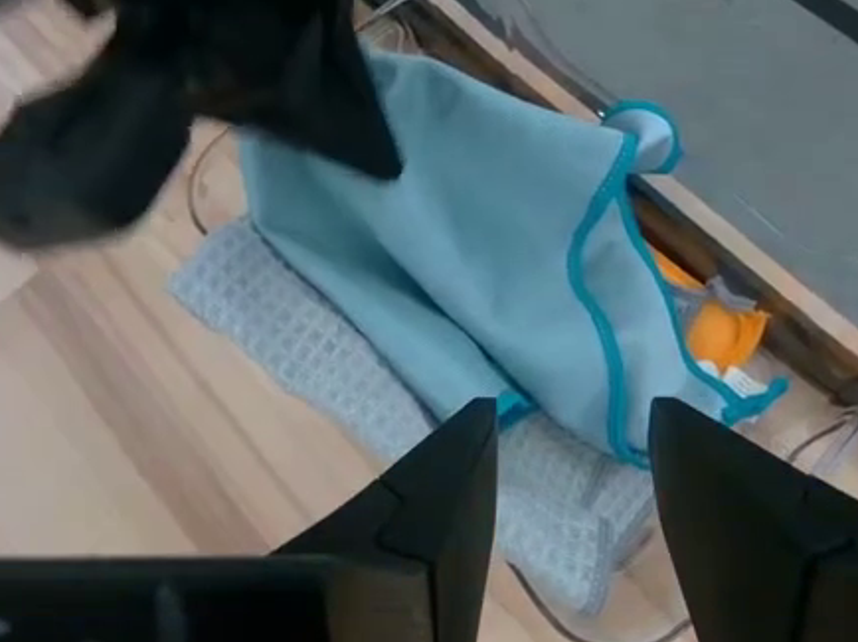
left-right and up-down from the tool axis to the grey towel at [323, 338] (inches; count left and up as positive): (3.4, -1.5)
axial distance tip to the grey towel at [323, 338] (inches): 4.9
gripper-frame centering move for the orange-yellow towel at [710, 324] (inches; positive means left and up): (-3.1, -2.3)
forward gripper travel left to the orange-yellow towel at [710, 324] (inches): 7.6
